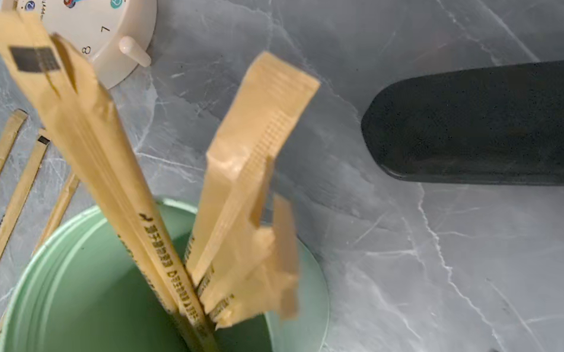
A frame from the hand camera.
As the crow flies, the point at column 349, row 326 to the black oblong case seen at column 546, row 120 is 0.149 m.
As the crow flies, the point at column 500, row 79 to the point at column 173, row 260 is 0.196 m.
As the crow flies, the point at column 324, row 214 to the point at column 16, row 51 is 0.216 m.
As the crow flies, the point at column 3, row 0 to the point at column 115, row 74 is 0.112 m.
